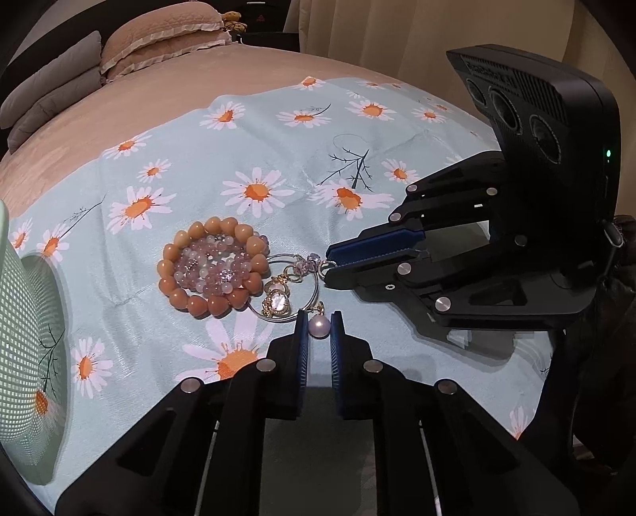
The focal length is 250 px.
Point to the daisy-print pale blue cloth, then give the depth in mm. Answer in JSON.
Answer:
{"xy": [278, 131], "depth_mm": 227}

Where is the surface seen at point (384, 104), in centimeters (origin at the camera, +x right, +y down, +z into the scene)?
(10.0, -22.9, 30.2)

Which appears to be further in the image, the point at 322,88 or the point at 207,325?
the point at 322,88

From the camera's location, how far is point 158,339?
0.109m

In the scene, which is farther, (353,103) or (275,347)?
(353,103)

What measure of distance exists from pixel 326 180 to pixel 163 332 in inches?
6.51

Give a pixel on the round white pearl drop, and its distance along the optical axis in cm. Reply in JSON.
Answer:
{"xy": [318, 328], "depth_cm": 12.4}

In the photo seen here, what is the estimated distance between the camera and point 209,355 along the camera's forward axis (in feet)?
0.361

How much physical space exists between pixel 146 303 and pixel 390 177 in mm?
221

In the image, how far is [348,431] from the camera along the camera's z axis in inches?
3.70

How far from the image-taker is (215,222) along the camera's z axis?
15.1 centimetres

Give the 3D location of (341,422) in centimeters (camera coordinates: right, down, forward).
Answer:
(1.1, 7.7, 9.7)

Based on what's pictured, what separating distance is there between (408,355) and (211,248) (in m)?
0.133

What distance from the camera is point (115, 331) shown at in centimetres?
10.4

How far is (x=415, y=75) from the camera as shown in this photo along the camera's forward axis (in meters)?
0.841

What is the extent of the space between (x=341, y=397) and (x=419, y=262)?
0.074 metres

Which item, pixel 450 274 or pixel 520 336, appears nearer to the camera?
pixel 450 274

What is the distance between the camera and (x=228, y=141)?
0.712 ft

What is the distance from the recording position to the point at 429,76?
2.605ft
